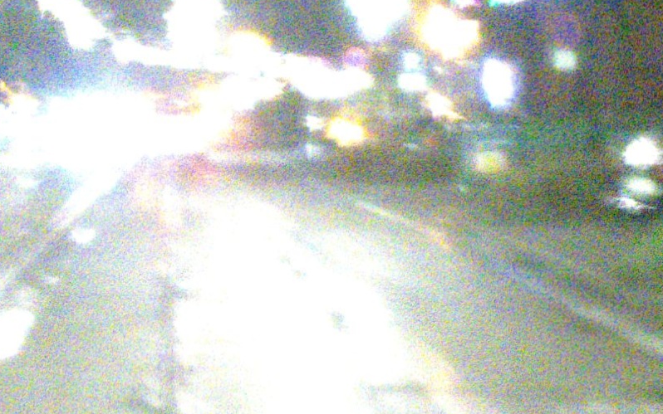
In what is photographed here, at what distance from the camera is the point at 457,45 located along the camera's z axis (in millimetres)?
70097

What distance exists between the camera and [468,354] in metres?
17.3

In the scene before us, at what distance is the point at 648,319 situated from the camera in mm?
20954

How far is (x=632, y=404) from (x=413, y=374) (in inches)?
69.0

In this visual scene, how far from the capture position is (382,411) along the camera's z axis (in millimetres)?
14530

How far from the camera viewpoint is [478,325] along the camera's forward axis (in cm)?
1965

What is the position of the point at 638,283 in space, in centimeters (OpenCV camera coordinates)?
(268, 66, 2510)

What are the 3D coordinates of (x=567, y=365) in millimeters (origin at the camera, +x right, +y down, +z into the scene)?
(1388, 927, 16871)

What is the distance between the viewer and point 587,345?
17885 mm

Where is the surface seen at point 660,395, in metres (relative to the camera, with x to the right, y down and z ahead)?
(1.75, 1.00, 15.29)

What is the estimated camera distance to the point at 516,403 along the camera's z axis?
14809 millimetres

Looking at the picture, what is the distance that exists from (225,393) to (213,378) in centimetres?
117

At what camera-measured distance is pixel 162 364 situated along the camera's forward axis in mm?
16227

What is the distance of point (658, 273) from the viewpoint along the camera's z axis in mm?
24213
